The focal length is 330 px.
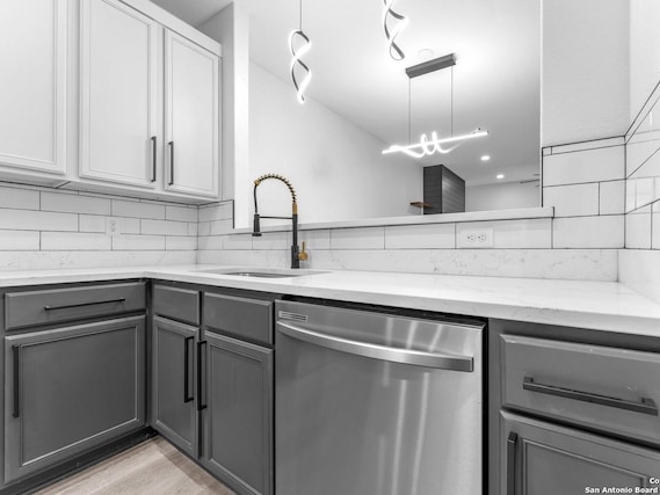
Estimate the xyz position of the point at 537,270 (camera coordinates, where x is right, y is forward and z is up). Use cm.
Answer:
(78, 121, -9)

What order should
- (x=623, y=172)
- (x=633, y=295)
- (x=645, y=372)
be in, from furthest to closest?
(x=623, y=172), (x=633, y=295), (x=645, y=372)

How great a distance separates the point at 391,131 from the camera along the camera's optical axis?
4923 millimetres

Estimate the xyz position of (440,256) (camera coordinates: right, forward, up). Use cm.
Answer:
(49, 143, -4)

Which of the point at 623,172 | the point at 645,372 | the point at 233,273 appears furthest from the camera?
the point at 233,273

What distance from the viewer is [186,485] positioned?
1431 mm

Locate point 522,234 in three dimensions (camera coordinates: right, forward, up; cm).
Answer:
(75, 125, 5)

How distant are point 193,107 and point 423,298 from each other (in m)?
2.07

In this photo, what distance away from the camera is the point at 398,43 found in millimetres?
2865

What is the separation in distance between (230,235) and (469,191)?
8.51 m

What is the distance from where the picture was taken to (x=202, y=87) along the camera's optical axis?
7.32 ft

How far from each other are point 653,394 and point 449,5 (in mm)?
2733

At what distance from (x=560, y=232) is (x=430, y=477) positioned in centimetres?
95

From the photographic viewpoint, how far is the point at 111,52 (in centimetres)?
182

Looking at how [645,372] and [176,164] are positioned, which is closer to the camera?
[645,372]

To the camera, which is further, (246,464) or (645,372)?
(246,464)

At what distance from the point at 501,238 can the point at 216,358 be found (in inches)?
49.0

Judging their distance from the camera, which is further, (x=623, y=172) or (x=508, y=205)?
(x=508, y=205)

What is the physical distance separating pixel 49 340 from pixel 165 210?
1196mm

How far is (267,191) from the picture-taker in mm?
3070

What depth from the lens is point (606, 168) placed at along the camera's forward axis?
1125 millimetres

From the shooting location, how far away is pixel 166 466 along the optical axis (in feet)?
5.08

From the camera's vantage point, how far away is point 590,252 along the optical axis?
3.69 feet
